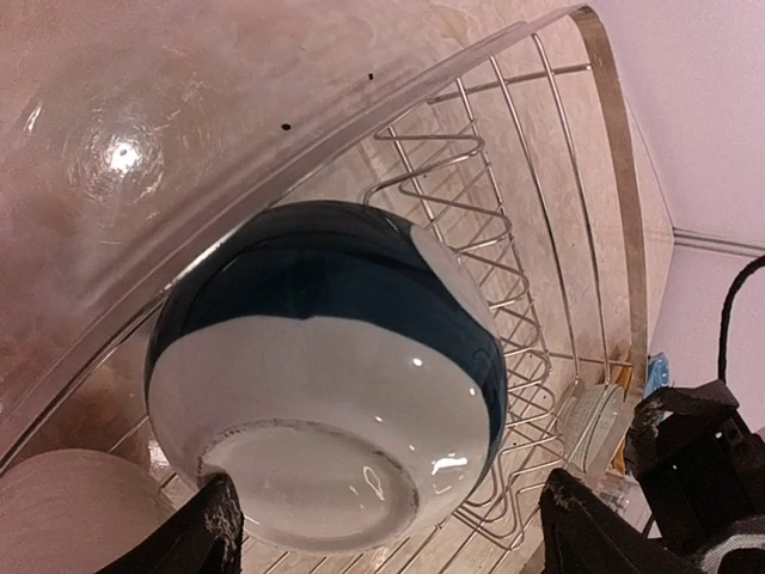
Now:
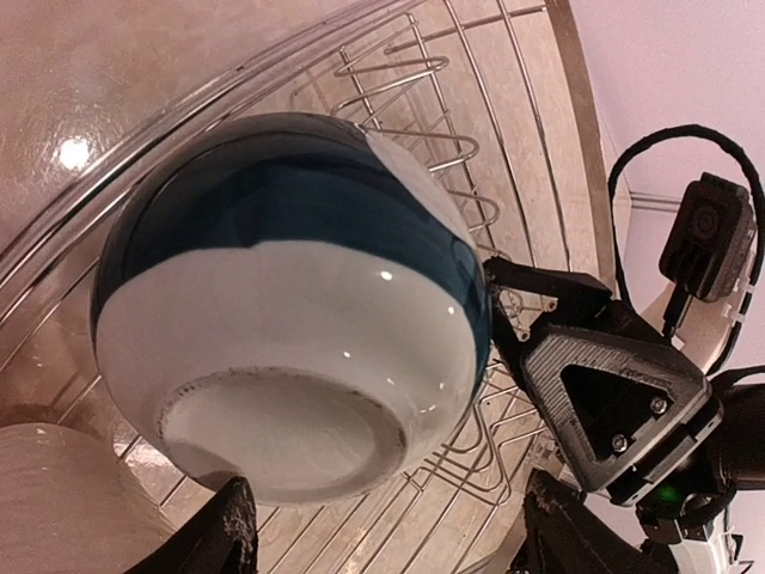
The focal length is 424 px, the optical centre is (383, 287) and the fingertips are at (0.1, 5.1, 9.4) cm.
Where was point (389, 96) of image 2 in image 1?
[433, 149]
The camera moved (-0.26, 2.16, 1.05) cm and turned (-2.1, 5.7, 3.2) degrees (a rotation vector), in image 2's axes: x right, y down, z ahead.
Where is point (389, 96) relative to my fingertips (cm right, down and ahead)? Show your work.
In image 1: (433, 149)
Lens distortion: too large to triangulate
Estimated depth ≈ 24.5 cm
Right of the camera ≈ 0.3 cm
Down from the camera ≈ -11.9 cm
Offset = (right, down, depth) - fingertips = (0.3, -11.9, 24.5) - (0.1, 5.1, 9.4) = (0.2, -17.0, 15.1) cm
Would closing now pinch that exact spot? no
